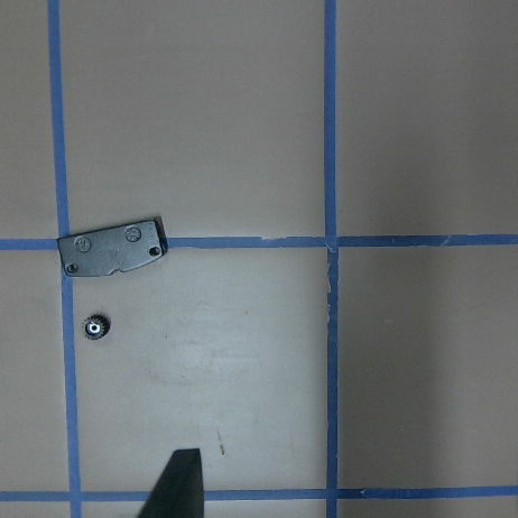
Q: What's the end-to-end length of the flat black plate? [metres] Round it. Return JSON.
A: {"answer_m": 0.09}
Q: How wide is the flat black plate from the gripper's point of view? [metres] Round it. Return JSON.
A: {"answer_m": 0.04}
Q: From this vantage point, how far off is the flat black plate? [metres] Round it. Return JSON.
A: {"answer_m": 0.46}
